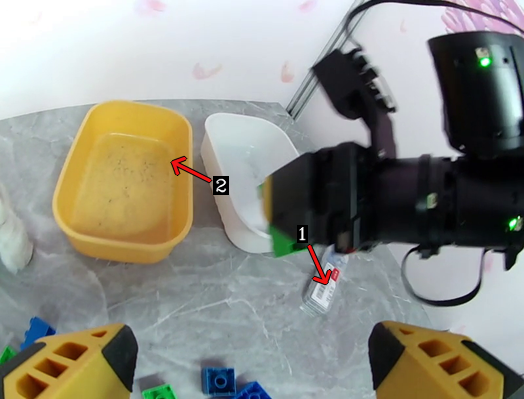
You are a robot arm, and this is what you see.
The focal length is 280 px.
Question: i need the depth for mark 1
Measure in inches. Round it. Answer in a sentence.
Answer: Mark 1 sits about 15 inches away.

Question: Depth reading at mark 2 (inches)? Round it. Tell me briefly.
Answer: Estimated at 16 inches.

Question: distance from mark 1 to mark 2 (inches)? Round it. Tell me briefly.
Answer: Roughly 12 inches.

